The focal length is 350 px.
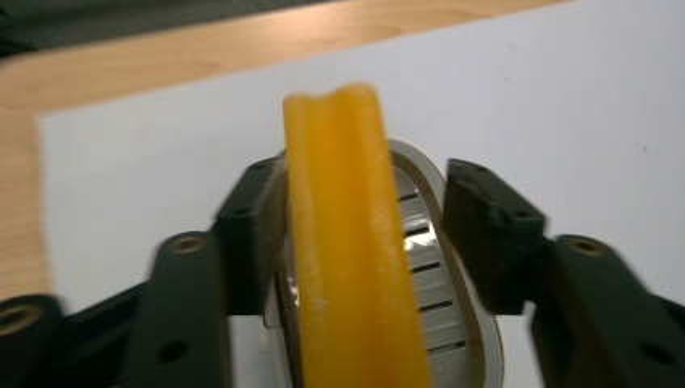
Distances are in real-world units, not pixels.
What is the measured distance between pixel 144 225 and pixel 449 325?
15.9 cm

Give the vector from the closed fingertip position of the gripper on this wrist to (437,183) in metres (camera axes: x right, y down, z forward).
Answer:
(0.033, 0.000, 0.033)

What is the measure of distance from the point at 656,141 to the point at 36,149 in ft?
1.28

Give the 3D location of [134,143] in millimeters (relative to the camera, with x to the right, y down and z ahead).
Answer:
(-119, -29, 199)

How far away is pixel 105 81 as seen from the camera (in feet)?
0.73

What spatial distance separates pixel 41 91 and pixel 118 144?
0.07 m

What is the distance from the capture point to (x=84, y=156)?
194mm

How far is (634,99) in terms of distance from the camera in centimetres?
24.8

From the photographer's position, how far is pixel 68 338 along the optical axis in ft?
0.20

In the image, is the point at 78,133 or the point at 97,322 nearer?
the point at 97,322

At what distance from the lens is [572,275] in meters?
0.07

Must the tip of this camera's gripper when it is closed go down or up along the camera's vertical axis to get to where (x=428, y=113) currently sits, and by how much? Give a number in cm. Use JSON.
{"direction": "up", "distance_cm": 4.7}

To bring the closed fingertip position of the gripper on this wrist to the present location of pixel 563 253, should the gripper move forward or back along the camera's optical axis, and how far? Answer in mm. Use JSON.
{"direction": "back", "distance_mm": 35}

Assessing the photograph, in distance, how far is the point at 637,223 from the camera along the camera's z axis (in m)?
0.21

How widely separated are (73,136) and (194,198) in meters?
0.08

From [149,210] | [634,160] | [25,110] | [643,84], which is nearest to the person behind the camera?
[149,210]

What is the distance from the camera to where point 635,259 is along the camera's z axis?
0.21 m

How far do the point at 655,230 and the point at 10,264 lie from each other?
0.36 meters

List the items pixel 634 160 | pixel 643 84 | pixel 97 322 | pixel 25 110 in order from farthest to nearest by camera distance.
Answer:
pixel 643 84 → pixel 634 160 → pixel 25 110 → pixel 97 322

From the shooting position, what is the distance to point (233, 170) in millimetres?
200

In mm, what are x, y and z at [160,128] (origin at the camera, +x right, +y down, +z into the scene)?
(-106, -38, 204)

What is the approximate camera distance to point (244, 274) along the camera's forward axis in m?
0.08

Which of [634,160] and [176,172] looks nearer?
[176,172]

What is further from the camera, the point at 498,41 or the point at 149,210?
the point at 498,41

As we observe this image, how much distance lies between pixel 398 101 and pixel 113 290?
0.630ft

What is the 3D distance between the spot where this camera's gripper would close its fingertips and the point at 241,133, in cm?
12.3

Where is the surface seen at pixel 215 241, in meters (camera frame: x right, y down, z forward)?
(-0.028, 0.010, 0.077)
